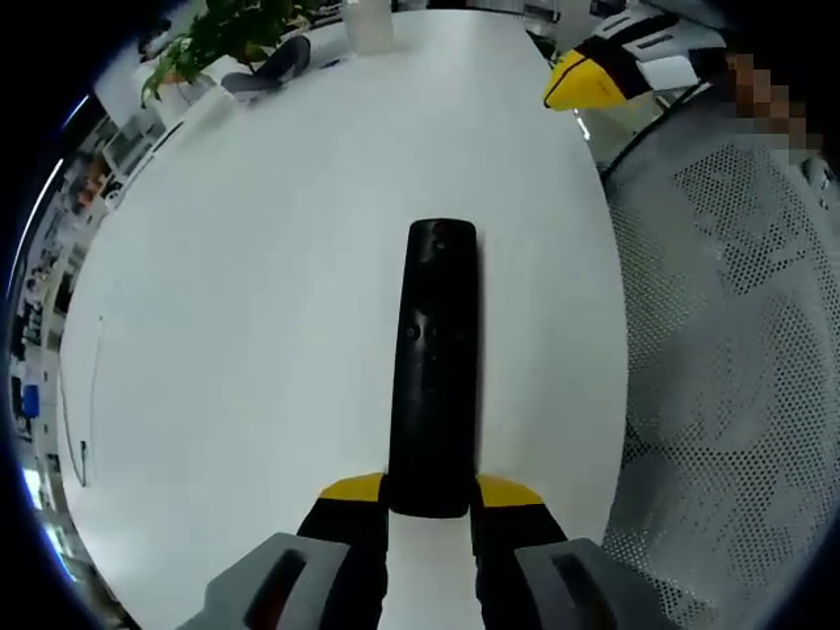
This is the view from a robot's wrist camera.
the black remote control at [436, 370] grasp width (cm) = 3.7
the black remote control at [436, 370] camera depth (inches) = 4.9
